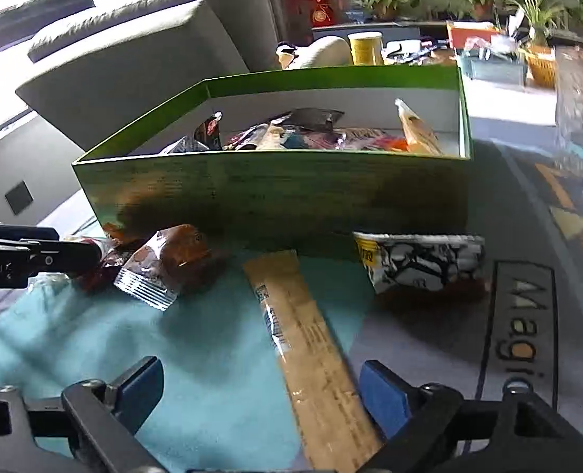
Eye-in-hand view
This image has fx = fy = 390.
Operator: Roughly how far is the spot at [401, 279] from the long tan stick packet at [310, 358] in the actual scene, in cm? Reply in plain English.
Robot: The distance is about 5.3 cm.
Operator: What is the depth value of the green box at [284, 189], in cm? Reply in plain English.
Robot: It's 20.9 cm away.
Operator: Figure out whether the spot at [315, 315] or the spot at [262, 50] is nearer the camera. Reply in plain English.
Robot: The spot at [315, 315], it seems.
Operator: Is an orange-brown packet in the frame? Reply YES or NO.
Robot: YES
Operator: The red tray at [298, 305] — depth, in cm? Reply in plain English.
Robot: This image doesn't seem to have a red tray in it.
Operator: Find a black-white-yellow packet and give the pixel.
Robot: [421, 254]
